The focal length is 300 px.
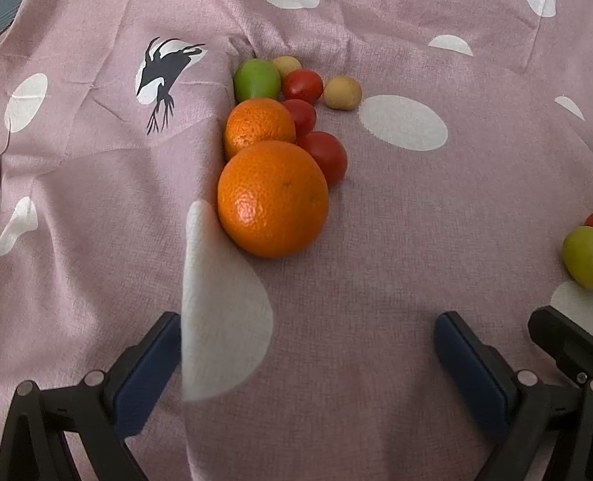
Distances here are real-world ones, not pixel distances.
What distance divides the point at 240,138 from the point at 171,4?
220 mm

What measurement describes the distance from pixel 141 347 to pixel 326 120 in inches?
6.79

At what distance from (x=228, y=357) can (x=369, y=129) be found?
16.4cm

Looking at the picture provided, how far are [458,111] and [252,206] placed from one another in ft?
0.681

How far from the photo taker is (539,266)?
0.124m

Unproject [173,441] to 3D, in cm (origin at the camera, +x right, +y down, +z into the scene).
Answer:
(-4.5, 7.2, 8.1)

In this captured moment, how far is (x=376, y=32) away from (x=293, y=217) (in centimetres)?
23.6

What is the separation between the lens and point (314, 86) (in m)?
0.184

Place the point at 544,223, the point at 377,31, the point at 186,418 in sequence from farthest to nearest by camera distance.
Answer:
1. the point at 377,31
2. the point at 544,223
3. the point at 186,418

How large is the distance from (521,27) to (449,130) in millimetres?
247

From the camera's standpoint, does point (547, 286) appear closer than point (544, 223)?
Yes

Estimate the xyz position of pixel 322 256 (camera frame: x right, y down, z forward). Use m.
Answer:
(0.011, 0.007, 0.129)

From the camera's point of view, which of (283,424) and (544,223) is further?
(544,223)

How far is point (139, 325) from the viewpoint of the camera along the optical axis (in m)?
0.106

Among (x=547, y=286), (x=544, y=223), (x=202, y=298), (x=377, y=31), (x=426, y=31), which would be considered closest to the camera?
(x=202, y=298)

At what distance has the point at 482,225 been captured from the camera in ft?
0.461

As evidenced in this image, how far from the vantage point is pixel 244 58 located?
0.643ft

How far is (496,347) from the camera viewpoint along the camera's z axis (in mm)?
101

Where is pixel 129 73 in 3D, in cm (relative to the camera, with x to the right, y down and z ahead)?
(-14.8, -14.3, 19.5)

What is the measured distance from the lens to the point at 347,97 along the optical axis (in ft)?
0.599

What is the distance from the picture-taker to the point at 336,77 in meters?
0.182

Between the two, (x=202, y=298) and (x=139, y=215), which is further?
(x=139, y=215)

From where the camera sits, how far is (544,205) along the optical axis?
0.491 feet
